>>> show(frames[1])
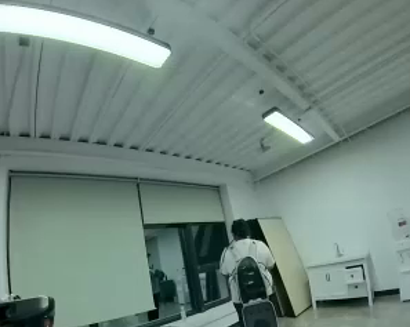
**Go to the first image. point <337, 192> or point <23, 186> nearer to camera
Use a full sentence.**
When point <337, 192> and point <23, 186> are compared by distance to the camera, the closer is point <23, 186>.

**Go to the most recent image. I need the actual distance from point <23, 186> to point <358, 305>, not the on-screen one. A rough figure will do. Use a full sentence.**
As the crow flies, point <23, 186> to point <358, 305> is 5.1 meters.

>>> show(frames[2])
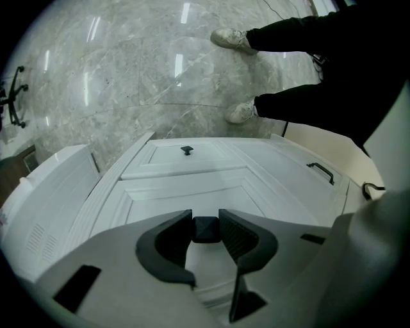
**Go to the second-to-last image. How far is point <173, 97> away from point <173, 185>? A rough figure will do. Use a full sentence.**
From point <173, 97> to point <173, 185> it is 1.7 meters.

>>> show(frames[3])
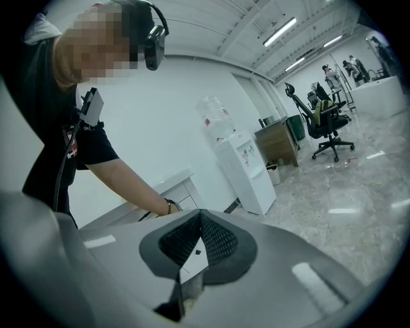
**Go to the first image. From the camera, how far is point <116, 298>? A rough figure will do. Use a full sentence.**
The z-distance from the camera to point <116, 298> is 2.0 meters.

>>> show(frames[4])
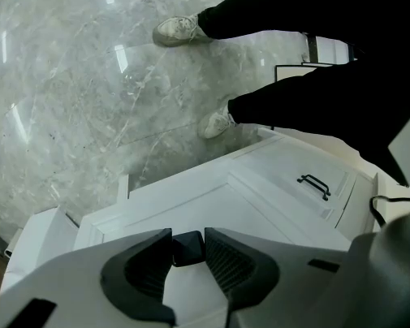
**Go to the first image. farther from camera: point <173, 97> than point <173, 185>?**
No

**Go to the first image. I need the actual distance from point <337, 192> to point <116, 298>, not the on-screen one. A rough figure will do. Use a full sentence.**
Between point <337, 192> and point <116, 298>, the distance is 4.1 meters.

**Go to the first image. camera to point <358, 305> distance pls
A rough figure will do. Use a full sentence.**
Point <358, 305> sits 2.5 meters from the camera.

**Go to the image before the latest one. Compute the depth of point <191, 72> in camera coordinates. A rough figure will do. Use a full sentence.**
The range from the camera to point <191, 72> is 1.4 meters.

